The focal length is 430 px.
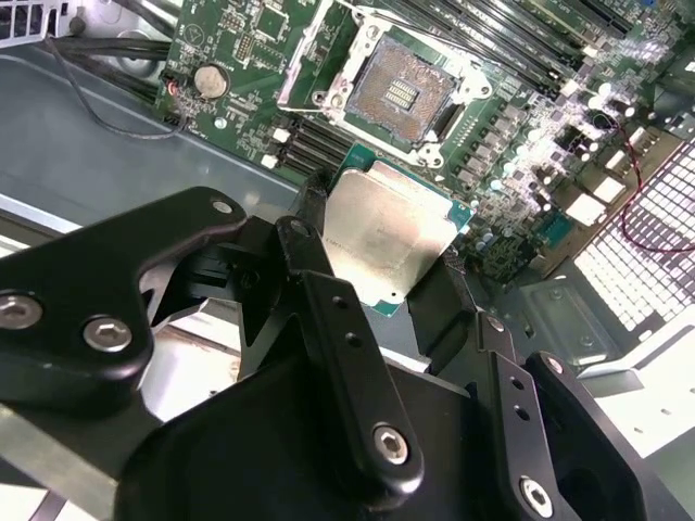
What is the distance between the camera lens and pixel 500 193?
32.1 centimetres

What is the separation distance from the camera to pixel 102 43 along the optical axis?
0.889 ft

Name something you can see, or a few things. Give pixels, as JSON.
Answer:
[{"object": "cpu cover", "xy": [295, 71]}]

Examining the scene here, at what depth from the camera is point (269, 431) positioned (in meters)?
0.065

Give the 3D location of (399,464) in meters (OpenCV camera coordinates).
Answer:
(0.008, 0.030, 0.062)

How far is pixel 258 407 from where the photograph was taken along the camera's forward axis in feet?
0.223

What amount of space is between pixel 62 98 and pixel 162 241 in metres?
0.234

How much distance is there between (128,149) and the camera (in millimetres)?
248

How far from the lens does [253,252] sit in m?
0.105

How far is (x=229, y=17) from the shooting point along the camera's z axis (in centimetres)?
25.9

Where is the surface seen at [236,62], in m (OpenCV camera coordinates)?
(-0.070, -0.125, 0.273)

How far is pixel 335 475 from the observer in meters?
0.063

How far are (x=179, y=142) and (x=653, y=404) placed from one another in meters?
0.566

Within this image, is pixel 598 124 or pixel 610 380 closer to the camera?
pixel 610 380

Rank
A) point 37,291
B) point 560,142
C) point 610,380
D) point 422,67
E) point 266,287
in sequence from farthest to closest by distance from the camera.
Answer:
1. point 560,142
2. point 422,67
3. point 610,380
4. point 266,287
5. point 37,291

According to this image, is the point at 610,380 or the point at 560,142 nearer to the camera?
the point at 610,380

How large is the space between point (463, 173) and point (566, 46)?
3.86 inches
